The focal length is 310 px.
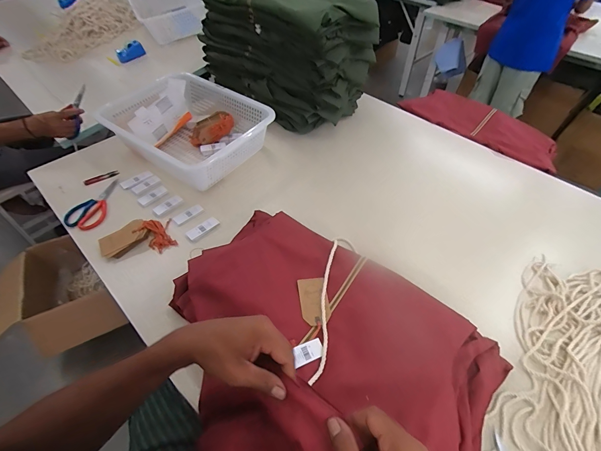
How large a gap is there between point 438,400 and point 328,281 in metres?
0.28

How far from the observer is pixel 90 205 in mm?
855

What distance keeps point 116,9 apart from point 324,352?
68.39 inches

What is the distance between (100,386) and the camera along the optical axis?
0.33 m

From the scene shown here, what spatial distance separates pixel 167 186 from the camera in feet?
2.97

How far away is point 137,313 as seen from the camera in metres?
0.69

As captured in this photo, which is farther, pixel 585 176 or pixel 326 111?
pixel 585 176

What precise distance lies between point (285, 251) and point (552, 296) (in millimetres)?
613

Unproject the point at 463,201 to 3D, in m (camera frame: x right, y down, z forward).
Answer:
(0.633, -0.094, 1.188)

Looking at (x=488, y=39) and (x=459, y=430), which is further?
(x=488, y=39)

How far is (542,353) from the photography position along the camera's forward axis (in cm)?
62.4

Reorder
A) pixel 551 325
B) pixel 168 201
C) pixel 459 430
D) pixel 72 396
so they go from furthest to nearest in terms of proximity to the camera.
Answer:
pixel 168 201
pixel 551 325
pixel 459 430
pixel 72 396

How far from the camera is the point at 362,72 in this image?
3.565 feet

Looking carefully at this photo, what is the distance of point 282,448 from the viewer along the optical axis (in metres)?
0.33

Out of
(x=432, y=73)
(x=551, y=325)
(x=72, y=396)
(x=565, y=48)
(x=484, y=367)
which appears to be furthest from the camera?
(x=432, y=73)

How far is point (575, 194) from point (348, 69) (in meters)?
0.84

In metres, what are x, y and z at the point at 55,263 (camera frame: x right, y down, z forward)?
(-1.094, 0.171, 1.367)

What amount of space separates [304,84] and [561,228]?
991 mm

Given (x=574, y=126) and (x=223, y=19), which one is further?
(x=574, y=126)

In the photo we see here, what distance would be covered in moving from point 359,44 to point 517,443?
1054mm

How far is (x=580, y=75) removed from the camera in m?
1.85

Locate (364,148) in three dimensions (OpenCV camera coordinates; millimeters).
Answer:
(240, -288, 1142)

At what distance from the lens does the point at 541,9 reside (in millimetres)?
1568
